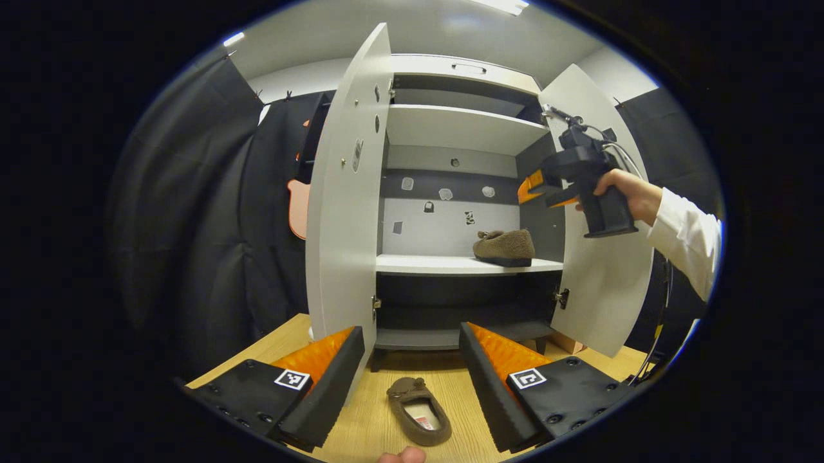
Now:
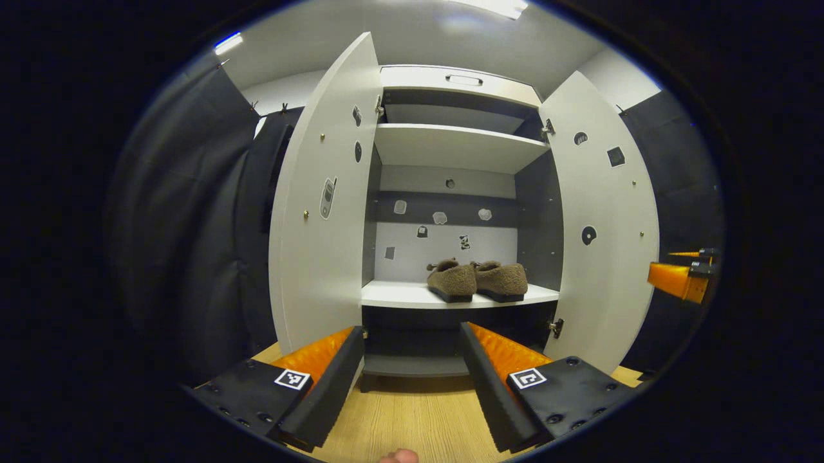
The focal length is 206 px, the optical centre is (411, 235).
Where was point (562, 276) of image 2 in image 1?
[565, 248]
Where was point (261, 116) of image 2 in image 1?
[265, 103]
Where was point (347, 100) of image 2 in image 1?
[371, 78]
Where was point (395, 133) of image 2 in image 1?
[405, 113]
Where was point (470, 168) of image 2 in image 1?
[474, 149]
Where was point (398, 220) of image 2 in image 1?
[406, 196]
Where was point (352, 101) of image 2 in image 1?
[374, 80]
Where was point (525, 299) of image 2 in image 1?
[533, 266]
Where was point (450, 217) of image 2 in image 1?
[455, 194]
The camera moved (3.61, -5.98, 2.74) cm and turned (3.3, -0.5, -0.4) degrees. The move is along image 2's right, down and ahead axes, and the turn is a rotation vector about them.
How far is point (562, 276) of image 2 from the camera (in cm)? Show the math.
Match in image 1: (565, 248)
Lens distortion: too large to triangulate
Depth by eye ≈ 45.3 cm
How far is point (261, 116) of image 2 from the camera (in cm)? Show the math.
Match in image 1: (265, 103)
Lens distortion: too large to triangulate
Depth by eye ≈ 92.9 cm
